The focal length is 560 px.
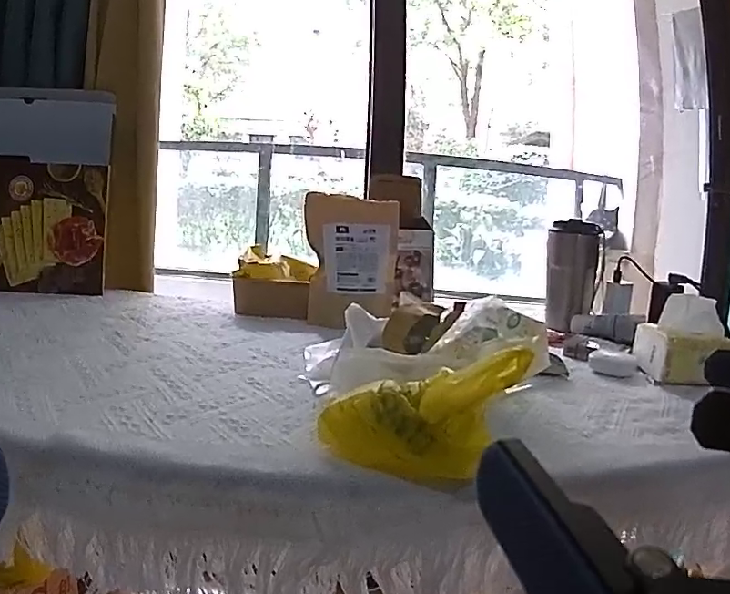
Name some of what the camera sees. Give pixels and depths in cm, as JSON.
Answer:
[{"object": "tissue pack", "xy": [681, 338], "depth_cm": 57.1}, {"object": "crumpled yellow plastic bag", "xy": [417, 415], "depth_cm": 34.8}, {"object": "brown cracker box", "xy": [16, 224], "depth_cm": 75.4}, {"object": "steel tumbler", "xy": [572, 265], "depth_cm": 81.7}, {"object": "white-clothed table", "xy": [103, 379], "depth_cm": 47.1}]

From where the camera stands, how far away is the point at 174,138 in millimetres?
2532

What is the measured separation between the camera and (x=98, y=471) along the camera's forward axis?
335 mm

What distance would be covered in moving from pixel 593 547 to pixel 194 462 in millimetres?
316

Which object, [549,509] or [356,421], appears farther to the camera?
[356,421]

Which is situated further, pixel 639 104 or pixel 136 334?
pixel 639 104

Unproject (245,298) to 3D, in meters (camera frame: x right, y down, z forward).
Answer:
(-0.177, 0.002, 0.817)

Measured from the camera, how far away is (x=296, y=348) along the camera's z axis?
667mm

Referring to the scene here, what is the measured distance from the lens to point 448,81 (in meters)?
2.524

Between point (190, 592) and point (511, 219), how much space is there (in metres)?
2.517

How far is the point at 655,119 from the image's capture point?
228.1cm

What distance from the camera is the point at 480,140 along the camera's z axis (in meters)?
2.599

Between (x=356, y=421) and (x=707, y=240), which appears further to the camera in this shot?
(x=707, y=240)

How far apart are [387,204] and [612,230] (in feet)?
6.761

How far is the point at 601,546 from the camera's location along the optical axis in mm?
81

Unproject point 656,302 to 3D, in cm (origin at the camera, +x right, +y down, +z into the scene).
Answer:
(42.7, 1.1, 73.3)

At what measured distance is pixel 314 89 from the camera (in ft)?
8.182

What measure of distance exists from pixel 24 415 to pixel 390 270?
54.7 centimetres
